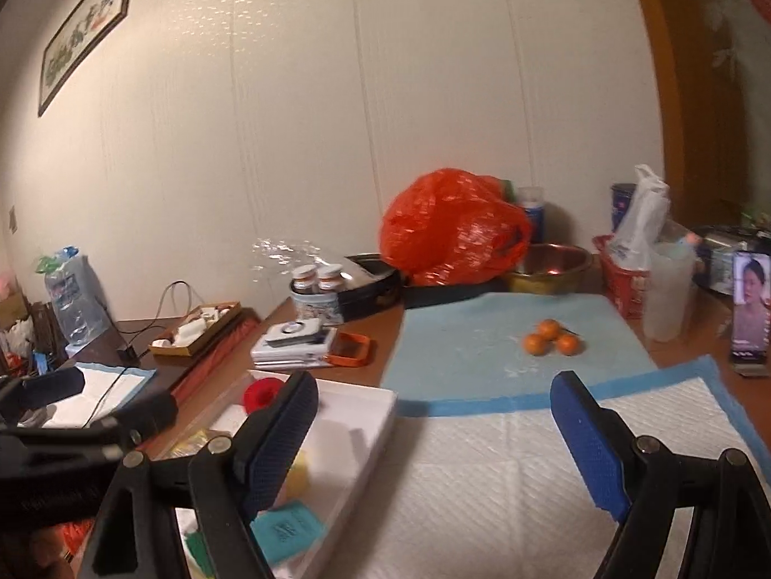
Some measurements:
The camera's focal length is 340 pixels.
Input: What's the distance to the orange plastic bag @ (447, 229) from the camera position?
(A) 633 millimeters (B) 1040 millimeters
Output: (A) 633 millimeters
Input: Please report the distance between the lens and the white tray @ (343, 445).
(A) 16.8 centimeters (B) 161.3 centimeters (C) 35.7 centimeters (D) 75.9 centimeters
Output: (C) 35.7 centimeters
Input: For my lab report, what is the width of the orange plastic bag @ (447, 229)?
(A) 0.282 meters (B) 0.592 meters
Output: (A) 0.282 meters
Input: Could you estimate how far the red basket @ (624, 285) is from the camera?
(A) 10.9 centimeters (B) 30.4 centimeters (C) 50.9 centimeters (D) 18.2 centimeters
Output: (C) 50.9 centimeters
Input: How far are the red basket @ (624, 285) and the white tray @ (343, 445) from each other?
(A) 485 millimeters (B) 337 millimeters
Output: (A) 485 millimeters
